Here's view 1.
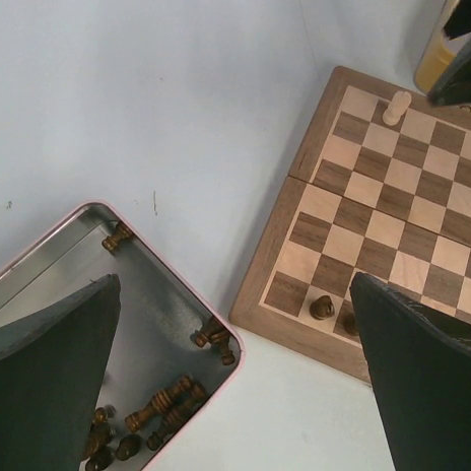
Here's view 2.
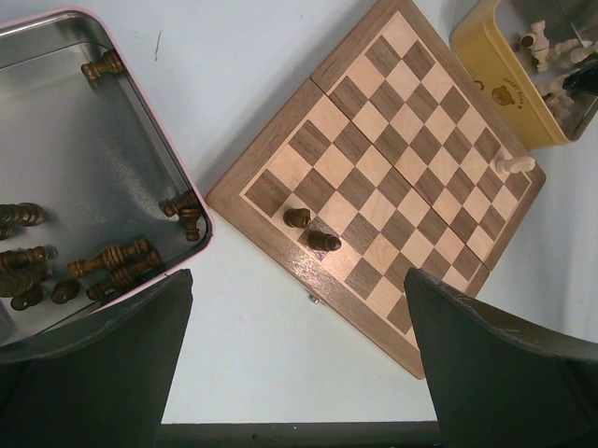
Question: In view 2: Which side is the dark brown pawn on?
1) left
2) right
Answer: 1

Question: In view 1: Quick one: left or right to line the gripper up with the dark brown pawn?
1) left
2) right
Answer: 1

